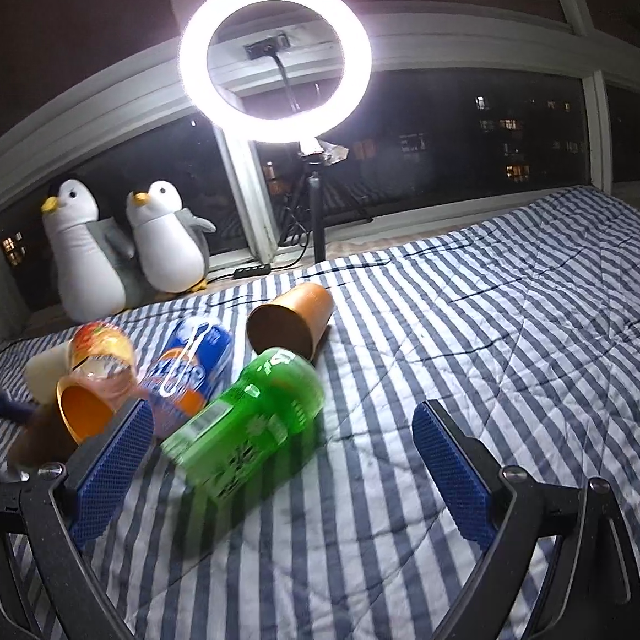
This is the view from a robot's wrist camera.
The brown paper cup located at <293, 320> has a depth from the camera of 30 centimeters.
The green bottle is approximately 6 centimeters in width.
